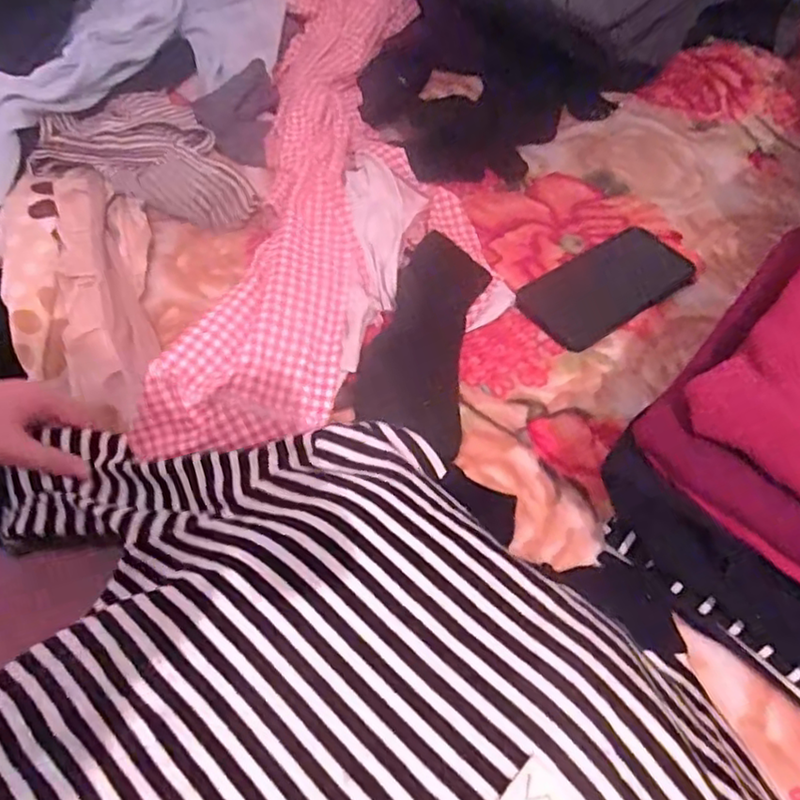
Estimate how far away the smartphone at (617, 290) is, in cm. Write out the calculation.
Edges: (539, 327), (669, 246)
Real size across the line of sight ≈ 13.8 cm
Size in the image = √((669 - 539)² + (327 - 246)²) = 153 px
Focal length ≈ 650 px
Distance = focal length × real size / size in the image = 650 × 13.8 / 153 = 58.6 cm
